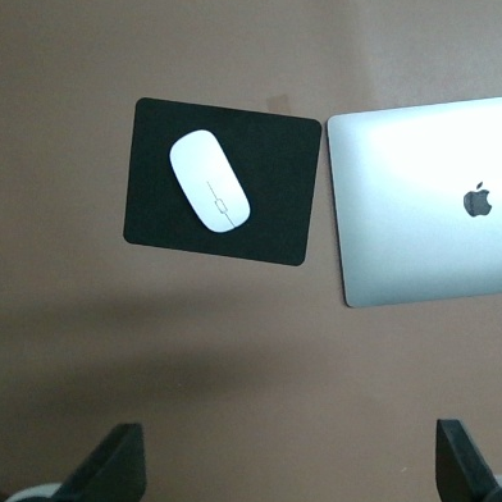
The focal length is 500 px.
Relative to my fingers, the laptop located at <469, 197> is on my right.
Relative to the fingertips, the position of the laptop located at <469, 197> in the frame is higher.
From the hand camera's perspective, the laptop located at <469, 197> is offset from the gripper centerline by 80 millimeters up.
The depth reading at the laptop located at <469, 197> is 539 millimeters.
